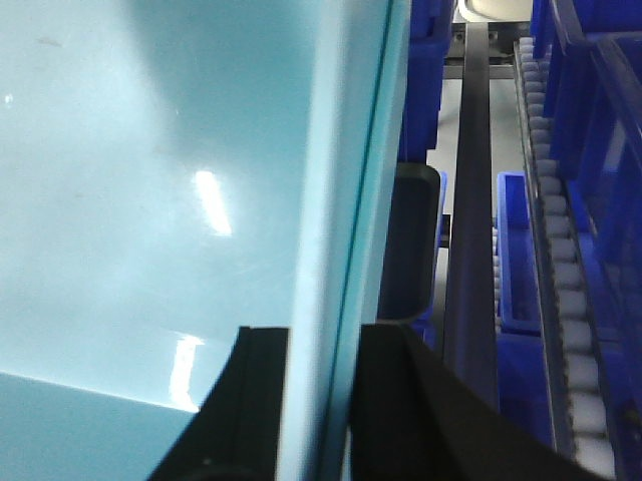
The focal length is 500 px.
- Tell me if the point at <147, 154> is nearer to the camera than 3in. Write 1 for yes and 0 for no.
= 0
- From where this photo was taken, how far away is the point at <547, 162>? Measure in inches.
= 24.2
- If I drew a straight line from the point at <274, 279> to the point at <419, 353>, how long would it be? Measure in inches.
= 4.5
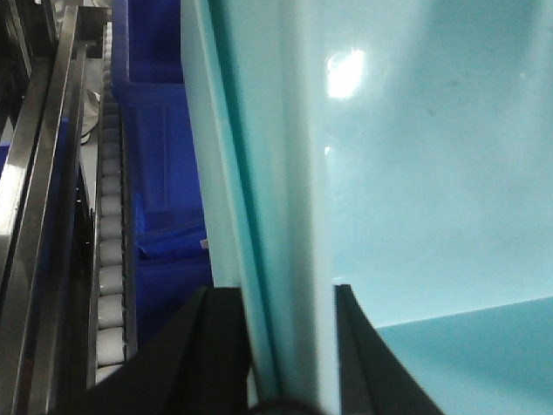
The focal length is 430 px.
- Tell me if the point at <197, 55> is nearer to the camera than 4in. Write 1 for yes and 0 for no.
= 0
- From where this photo was taken, how far away is the point at <308, 273>? Measure in inches.
= 3.3
- If I drew a straight line from the point at <308, 273> to the point at <197, 55>, how long would it be? Measure in inches.
= 3.8
